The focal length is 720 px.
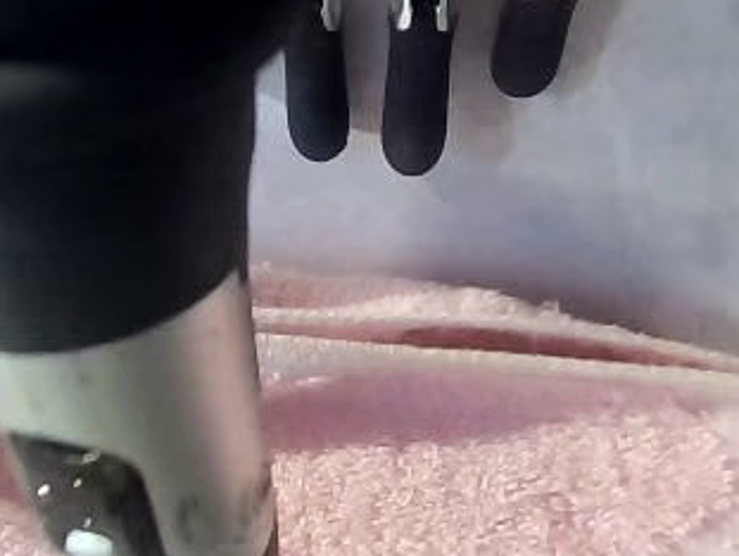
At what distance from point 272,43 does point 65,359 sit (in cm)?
3.1

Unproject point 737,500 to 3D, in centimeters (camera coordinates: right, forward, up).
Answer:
(7.6, 16.2, -4.5)

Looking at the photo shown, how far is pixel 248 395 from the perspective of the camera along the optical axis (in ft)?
0.247

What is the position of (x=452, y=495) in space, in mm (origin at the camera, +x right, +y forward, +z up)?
(17, 160, -45)

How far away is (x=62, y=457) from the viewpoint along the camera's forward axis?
0.220 ft

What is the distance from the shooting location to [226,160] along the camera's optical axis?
0.056 m

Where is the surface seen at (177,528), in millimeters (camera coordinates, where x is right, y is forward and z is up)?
(-20, 76, -25)

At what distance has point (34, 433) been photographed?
0.066 m

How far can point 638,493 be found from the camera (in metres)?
0.161

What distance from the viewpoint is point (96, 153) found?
48 millimetres

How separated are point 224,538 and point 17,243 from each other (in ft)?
0.142

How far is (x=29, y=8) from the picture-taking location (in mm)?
42

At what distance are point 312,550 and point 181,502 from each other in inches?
2.94

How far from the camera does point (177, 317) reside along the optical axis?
6.2 cm

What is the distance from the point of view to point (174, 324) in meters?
0.062
